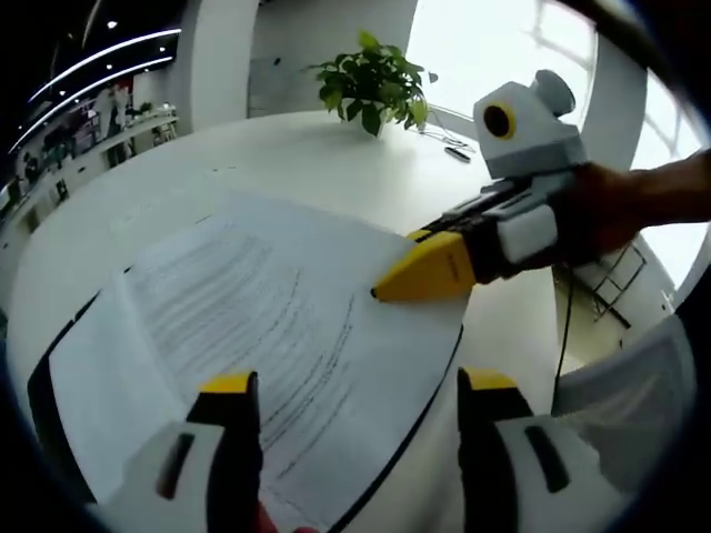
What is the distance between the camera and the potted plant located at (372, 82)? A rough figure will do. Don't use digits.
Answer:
Fifty-one centimetres.
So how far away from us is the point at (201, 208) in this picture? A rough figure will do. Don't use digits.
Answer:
Twenty-seven centimetres.
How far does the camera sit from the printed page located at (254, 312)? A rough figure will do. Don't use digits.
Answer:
Seventeen centimetres.
